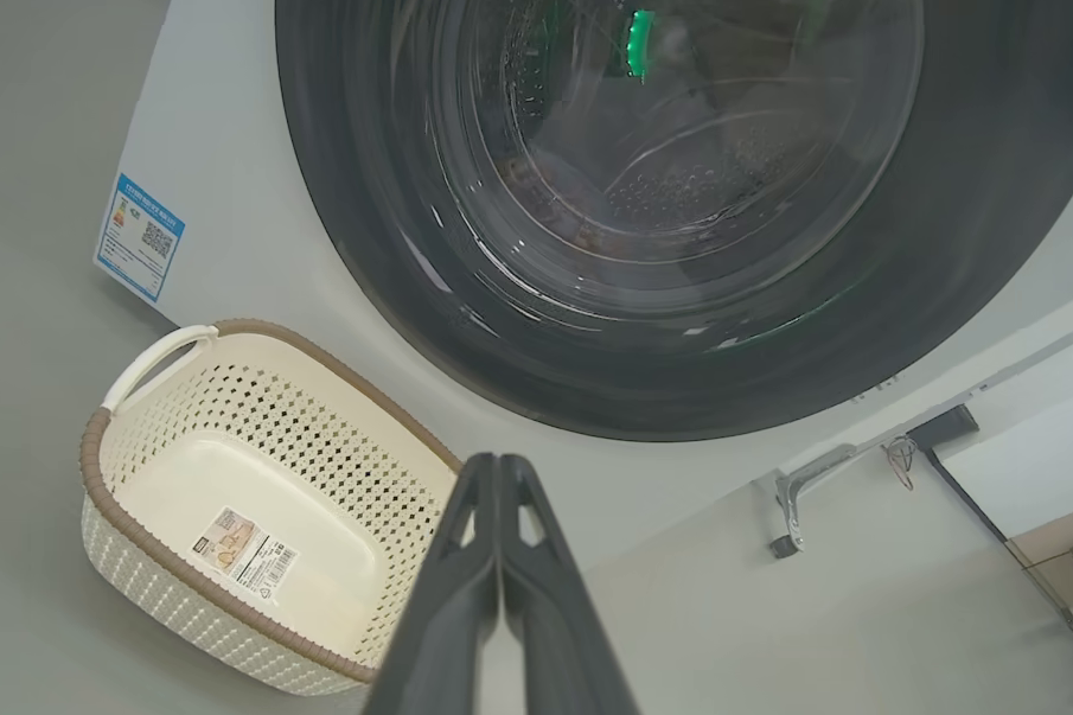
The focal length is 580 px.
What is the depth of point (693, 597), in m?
0.950
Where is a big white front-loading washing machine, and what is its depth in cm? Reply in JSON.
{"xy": [646, 190], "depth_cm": 44.7}
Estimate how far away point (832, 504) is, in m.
1.651
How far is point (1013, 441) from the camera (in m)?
2.717
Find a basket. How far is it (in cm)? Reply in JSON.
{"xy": [267, 478], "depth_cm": 57.3}
